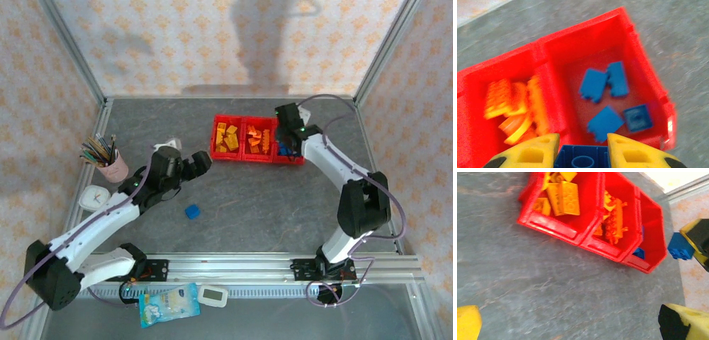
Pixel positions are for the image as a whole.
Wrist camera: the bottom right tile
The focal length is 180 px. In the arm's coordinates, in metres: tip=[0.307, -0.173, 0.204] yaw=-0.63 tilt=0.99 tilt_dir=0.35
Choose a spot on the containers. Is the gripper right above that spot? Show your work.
Containers: pixel (554, 225)
Spot straight below the gripper: (473, 309)
Offset right in the picture ≈ 0.094 m
Offset up in the picture ≈ 0.129 m
Picture right, in the arm's axes = (cos(yaw), sin(yaw)) = (cos(-0.63), sin(-0.63)) = (0.808, -0.589)
Picture up, in the arm's axes = (-sin(yaw), cos(yaw)) = (0.589, 0.808)
Move = offset right × picture right + offset up × picture up = 0.094 × (0.808, -0.589) + 0.129 × (0.589, 0.808) = (0.152, 0.049) m
New position = tip + move = (0.307, -0.173) + (0.152, 0.049) = (0.459, -0.124) m
Length of the move = √(0.152² + 0.049²) = 0.160 m
Lined up (within 0.02 m)? 0.160 ≥ 0.02, so no
